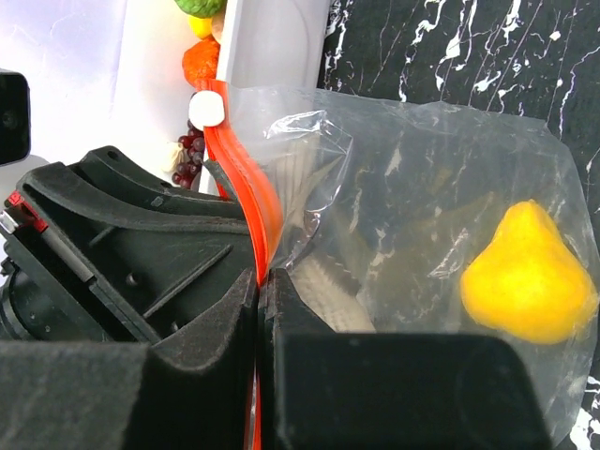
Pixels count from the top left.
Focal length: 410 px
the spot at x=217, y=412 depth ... 63 millimeters
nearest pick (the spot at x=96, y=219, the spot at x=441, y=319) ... the spot at x=96, y=219
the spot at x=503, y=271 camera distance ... 267 millimeters
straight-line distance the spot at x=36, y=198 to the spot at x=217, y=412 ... 141 millimeters
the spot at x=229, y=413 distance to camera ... 73 millimeters
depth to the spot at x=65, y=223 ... 164 millimeters
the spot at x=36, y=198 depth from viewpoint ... 159 millimeters
